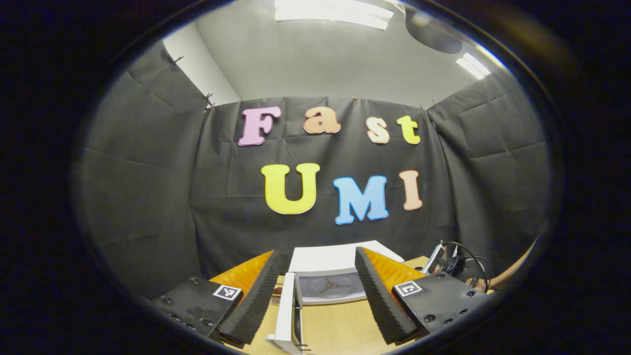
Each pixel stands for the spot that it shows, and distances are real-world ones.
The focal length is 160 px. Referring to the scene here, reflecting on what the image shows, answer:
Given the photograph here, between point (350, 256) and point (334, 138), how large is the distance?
0.82m

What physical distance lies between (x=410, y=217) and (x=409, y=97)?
260.1cm

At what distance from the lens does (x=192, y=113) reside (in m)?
0.80

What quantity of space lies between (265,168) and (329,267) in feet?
2.31

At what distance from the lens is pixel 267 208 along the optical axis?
2.802 feet

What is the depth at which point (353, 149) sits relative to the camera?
3.339ft

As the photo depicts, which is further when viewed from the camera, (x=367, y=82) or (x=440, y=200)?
(x=367, y=82)

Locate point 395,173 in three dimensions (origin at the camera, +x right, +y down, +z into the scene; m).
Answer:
(0.560, -0.053, 1.002)

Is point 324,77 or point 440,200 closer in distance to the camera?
point 440,200

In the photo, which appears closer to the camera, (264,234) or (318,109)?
(264,234)

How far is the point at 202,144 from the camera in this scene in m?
0.87

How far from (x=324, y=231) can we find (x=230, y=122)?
1.07 meters

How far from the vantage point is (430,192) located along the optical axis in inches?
37.94

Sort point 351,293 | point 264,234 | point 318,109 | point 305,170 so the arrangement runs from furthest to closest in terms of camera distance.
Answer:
1. point 318,109
2. point 305,170
3. point 264,234
4. point 351,293

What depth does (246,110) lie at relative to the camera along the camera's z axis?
103.8cm

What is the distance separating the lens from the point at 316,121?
106.0 cm

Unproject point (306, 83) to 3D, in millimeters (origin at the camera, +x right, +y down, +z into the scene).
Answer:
(-141, -1801, 2123)

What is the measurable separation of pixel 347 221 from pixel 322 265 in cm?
42.3

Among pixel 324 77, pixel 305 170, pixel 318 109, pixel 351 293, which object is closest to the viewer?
pixel 351 293

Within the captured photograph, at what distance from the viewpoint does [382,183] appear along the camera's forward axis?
0.96 metres

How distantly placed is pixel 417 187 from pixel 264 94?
2.79 meters

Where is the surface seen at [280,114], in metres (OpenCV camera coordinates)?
(-0.255, -0.557, 1.061)

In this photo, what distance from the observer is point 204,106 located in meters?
0.93
